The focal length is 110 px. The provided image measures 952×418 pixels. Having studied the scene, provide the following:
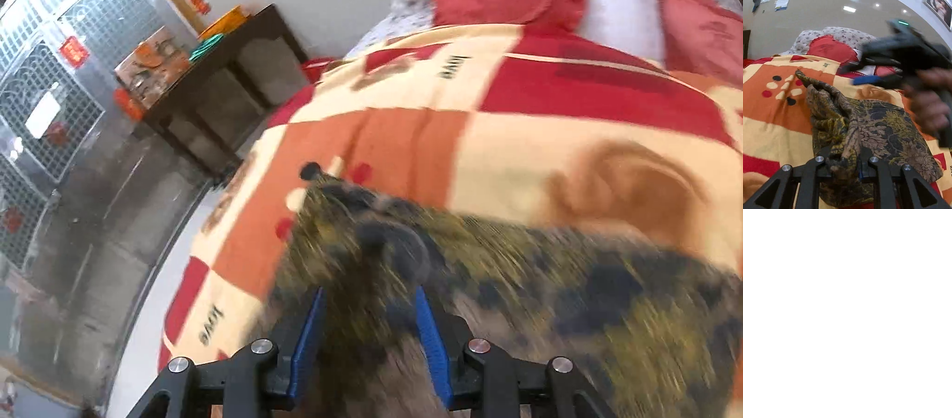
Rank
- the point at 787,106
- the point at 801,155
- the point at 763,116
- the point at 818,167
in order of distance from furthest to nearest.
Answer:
the point at 787,106 > the point at 763,116 > the point at 801,155 > the point at 818,167

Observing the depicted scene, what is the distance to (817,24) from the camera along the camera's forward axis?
3.300ft

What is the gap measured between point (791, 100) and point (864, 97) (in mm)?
227

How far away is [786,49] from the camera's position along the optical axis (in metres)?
1.109

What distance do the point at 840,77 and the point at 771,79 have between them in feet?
0.814

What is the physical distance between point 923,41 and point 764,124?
12.37 inches

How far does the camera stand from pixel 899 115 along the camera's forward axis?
346 millimetres

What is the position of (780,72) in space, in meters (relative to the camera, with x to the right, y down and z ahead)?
(-0.236, -0.116, 0.319)

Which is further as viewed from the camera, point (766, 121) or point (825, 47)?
point (825, 47)

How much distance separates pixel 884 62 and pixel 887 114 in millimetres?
215

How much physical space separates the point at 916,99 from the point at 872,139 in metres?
0.152

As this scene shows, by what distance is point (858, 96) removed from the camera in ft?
1.186

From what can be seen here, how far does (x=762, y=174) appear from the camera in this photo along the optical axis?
4.09 inches

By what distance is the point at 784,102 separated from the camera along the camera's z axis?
245 millimetres

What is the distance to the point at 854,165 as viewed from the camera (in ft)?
0.254

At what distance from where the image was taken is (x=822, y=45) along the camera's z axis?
0.766 m

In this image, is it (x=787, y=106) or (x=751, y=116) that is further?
(x=787, y=106)

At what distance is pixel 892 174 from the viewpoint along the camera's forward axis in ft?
0.211

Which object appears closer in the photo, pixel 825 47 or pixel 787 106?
pixel 787 106

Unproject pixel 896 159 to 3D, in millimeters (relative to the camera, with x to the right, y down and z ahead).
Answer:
(115, 126, 211)

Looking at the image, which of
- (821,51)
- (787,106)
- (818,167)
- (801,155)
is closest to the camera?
(818,167)

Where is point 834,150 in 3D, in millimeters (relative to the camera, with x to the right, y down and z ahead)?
(-12, 40, 89)

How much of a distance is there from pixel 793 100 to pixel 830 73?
0.192m
